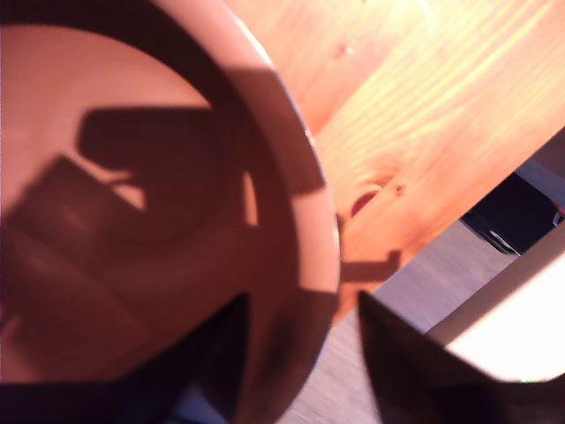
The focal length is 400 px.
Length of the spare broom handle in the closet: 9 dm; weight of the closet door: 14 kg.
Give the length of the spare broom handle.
The spare broom handle is 9 dm long.

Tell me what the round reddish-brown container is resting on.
The round container is on a light wooden surface with visible grain and knots.

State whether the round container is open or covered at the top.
Open at the top

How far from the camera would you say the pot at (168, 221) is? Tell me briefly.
Its depth is about 7.4 inches.

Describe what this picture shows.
A close view from above of a round reddish-brown container on a knotty wooden surface, with dark gripper fingers at the bottom edge and shadows cast across the scene.

